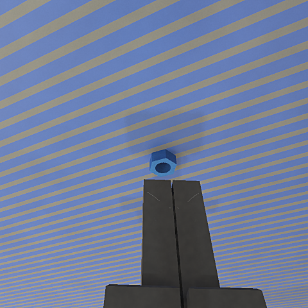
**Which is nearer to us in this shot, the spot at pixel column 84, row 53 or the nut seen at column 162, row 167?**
Looks like the spot at pixel column 84, row 53.

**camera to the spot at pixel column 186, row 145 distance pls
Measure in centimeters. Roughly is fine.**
28 cm.

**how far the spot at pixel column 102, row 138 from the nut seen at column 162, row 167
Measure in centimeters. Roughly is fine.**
Roughly 7 cm.

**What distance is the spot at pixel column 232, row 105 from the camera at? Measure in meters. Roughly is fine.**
Approximately 0.25 m.

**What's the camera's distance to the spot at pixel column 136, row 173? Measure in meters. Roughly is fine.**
About 0.31 m from the camera.

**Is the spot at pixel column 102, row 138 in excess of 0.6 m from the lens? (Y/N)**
N

